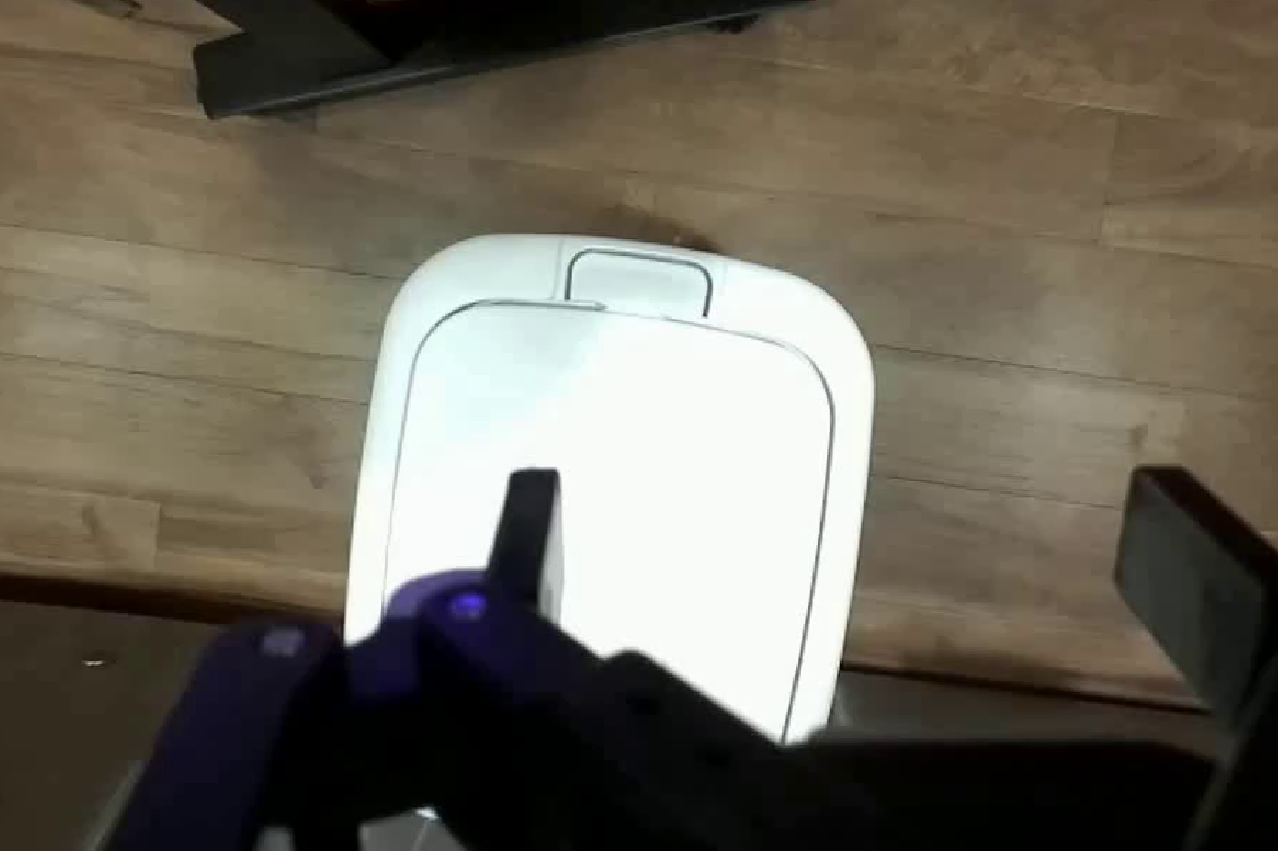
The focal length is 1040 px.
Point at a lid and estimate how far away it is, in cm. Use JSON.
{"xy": [649, 438], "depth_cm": 62.8}
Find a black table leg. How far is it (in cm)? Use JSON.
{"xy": [509, 19], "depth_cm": 111.2}
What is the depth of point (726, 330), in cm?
62.2
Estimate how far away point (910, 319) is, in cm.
116.5
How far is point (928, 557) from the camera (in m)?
1.201
